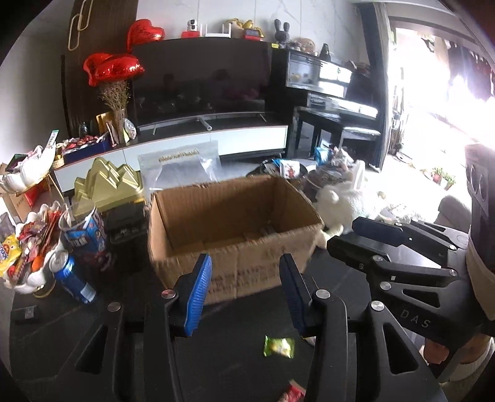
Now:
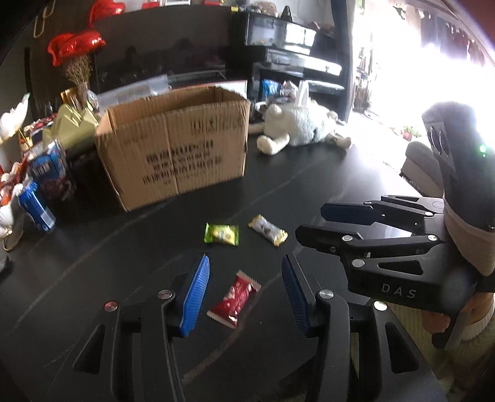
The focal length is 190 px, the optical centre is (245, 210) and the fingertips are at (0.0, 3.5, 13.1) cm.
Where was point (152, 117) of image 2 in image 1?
[223, 249]
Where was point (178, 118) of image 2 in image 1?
[251, 249]
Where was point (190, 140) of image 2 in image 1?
[258, 263]
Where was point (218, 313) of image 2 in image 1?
out of view
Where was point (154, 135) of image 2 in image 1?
[223, 264]
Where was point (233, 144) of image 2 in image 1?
[300, 260]
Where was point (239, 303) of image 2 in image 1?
out of view
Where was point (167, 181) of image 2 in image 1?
[227, 291]
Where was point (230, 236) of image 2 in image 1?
[286, 350]
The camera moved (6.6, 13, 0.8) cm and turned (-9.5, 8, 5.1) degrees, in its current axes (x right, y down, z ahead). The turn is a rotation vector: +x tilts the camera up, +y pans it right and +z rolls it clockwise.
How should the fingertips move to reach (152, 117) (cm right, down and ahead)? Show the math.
Same point in image 1: (223, 249)
Lens distortion: too large to triangulate
Depth ≈ 20.0 cm
Right of the camera ≈ -11.7 cm
Down from the camera ≈ -11.7 cm
From the fingertips = (right, down, depth) - fingertips = (-11.7, -11.7, 20.0) - (0.0, 3.5, 13.1) = (-11.7, -15.2, 6.9) cm
Is that point where the fingertips would close? no
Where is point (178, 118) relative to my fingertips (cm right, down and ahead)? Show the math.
Same point in image 1: (251, 249)
Lens distortion: too large to triangulate
Depth ≈ 21.8 cm
Right of the camera ≈ -8.8 cm
Down from the camera ≈ -12.0 cm
From the fingertips = (right, down, depth) - fingertips = (-8.8, -12.0, 21.8) - (0.0, 3.5, 13.1) = (-8.8, -15.5, 8.7) cm
Is that point where the fingertips would close? no
